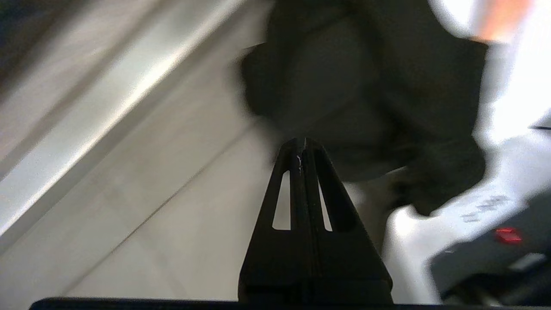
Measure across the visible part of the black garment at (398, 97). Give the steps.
True size ≈ 32.1 cm
Opposite edges: (268, 24), (474, 141)
Size in the image = √((474 - 268)² + (141 - 24)²) = 237 px
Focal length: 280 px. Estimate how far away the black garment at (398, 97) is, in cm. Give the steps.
Depth = focal length × true size / size in the image = 280 × 32.1 / 237 = 37.9 cm
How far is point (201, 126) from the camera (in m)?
0.775
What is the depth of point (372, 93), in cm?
38.0
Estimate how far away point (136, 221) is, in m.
0.808
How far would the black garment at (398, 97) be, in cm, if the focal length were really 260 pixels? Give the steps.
Depth = focal length × true size / size in the image = 260 × 32.1 / 237 = 35.2 cm
